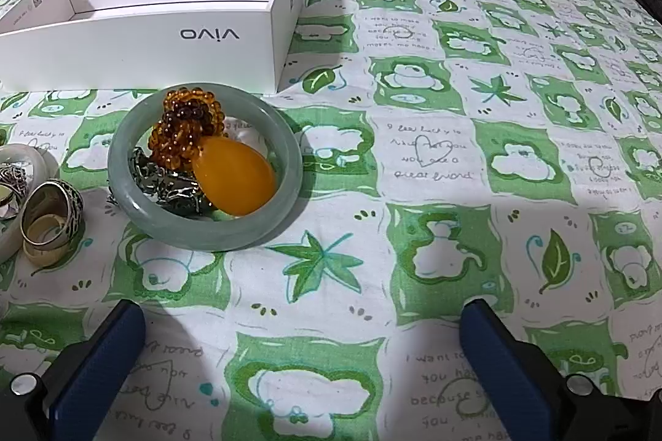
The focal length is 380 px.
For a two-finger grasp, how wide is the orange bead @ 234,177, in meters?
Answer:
Roughly 0.030 meters.
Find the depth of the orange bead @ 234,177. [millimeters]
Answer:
Somewhere near 124 millimeters.
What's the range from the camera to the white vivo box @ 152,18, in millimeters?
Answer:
Somewhere near 142 millimeters.
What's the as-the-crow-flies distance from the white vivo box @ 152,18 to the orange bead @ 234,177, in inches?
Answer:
Close to 3.4 inches.
